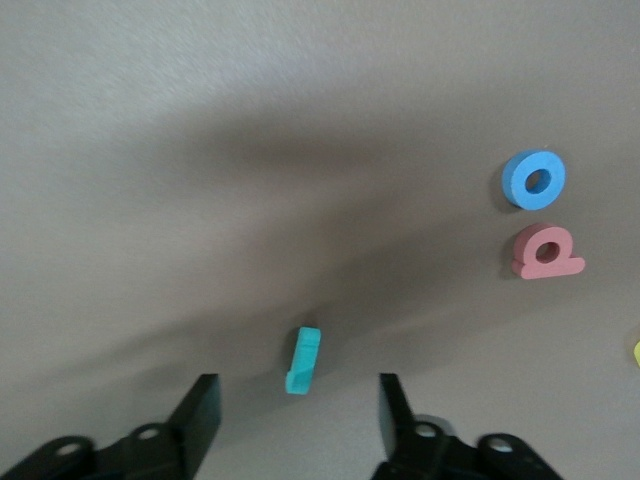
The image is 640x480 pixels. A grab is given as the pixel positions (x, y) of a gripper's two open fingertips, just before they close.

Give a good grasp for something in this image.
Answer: [[496, 252], [596, 254]]

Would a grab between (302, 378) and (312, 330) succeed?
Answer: No

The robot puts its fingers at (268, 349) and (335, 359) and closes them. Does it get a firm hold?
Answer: Yes

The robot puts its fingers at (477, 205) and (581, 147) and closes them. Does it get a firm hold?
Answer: Yes

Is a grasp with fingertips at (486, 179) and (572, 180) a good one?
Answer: Yes

